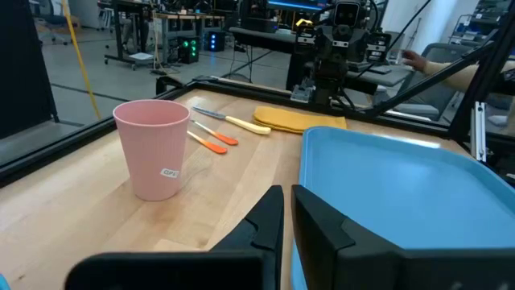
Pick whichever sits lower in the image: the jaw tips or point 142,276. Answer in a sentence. In the image, point 142,276 appears lower than the jaw tips.
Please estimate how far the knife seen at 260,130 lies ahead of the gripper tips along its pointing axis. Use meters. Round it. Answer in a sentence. The along-axis distance from the fingertips to the knife seen at 260,130 works out to 0.42 meters.
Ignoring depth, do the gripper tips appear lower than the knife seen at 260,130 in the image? Yes.
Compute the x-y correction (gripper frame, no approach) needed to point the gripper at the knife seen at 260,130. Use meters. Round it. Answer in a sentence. It's 0.01 meters left and 0.09 meters down in the gripper's frame.
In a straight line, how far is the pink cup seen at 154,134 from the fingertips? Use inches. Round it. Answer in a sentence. From the fingertips, the distance to the pink cup seen at 154,134 comes to 8 inches.
